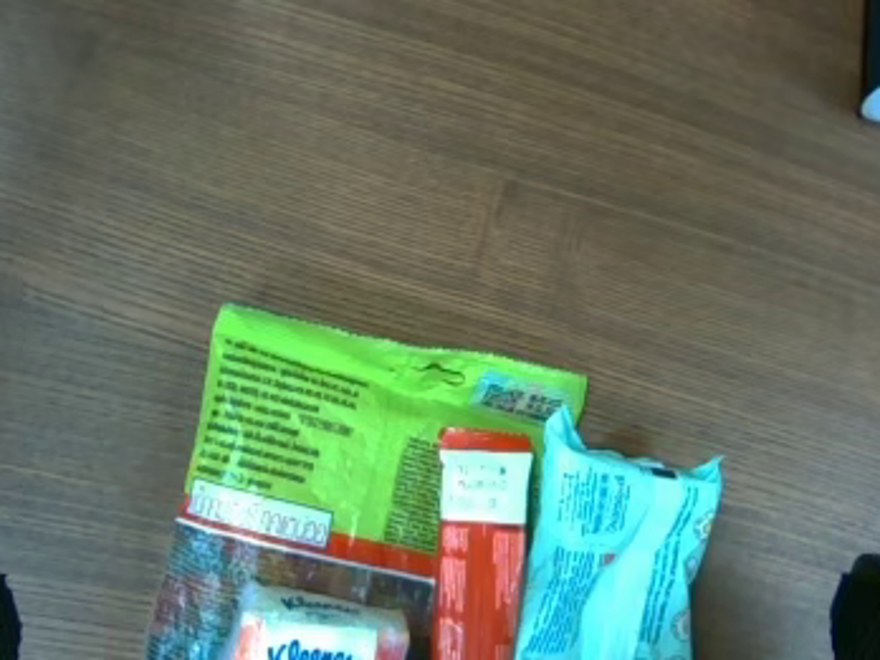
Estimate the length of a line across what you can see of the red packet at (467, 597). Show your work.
Physical size ≈ 2.8 cm
Edge pixels: (439, 596), (520, 600)
Size in pixels = √((520 - 439)² + (600 - 596)²) = 81 px
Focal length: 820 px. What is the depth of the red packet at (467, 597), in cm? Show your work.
Distance = focal length × physical size / size in pixels = 820 × 2.8 / 81 = 28.3 cm
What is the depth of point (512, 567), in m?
0.283
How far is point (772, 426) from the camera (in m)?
0.348
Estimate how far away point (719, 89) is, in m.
0.357
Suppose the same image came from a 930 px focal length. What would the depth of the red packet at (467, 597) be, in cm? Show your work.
Distance = focal length × physical size / size in pixels = 930 × 2.8 / 81 = 32.1 cm
